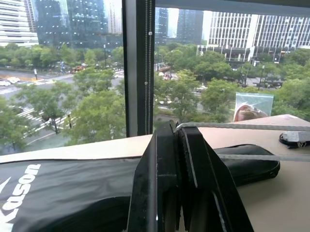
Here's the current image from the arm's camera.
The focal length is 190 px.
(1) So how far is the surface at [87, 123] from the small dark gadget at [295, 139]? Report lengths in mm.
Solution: Best guess: 838 millimetres.
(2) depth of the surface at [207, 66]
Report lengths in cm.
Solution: 100.1 centimetres.
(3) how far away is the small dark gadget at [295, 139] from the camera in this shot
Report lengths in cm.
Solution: It's about 46.5 centimetres away.
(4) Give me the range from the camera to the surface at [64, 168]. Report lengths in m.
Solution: It's 0.326 metres away.
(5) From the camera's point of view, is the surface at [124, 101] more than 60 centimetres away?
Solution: yes
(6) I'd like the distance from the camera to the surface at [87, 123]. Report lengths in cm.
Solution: Somewhere near 94.9 centimetres.
